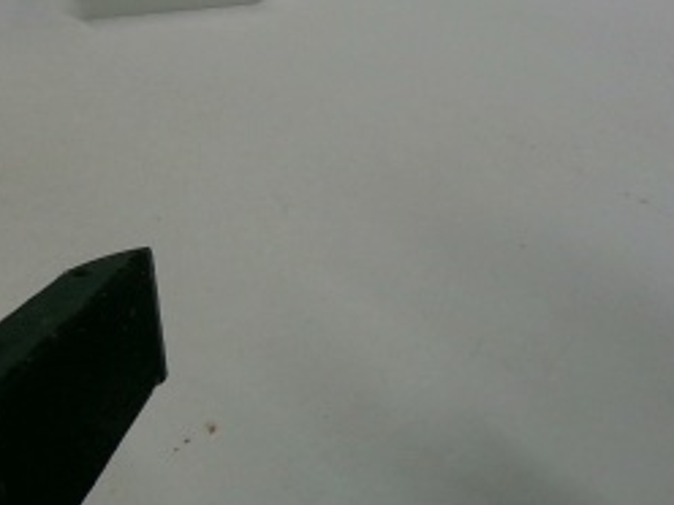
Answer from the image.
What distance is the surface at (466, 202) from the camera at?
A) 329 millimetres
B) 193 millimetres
B) 193 millimetres

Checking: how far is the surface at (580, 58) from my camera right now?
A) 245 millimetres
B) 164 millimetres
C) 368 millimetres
A) 245 millimetres

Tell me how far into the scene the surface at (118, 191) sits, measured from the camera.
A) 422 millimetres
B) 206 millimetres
B) 206 millimetres

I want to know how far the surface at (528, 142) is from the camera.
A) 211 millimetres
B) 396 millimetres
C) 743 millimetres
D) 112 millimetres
A) 211 millimetres

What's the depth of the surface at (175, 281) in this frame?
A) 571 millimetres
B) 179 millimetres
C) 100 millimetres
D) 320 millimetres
B) 179 millimetres

